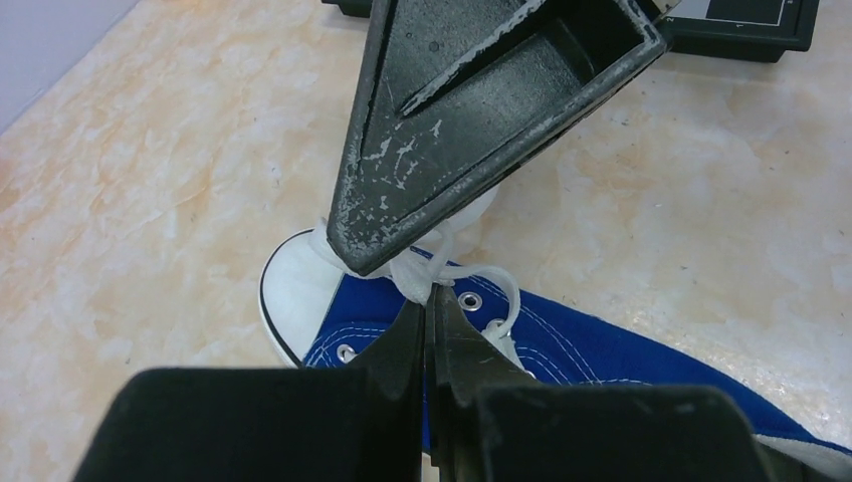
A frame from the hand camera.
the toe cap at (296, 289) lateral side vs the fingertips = left
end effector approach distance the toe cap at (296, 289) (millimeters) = 38
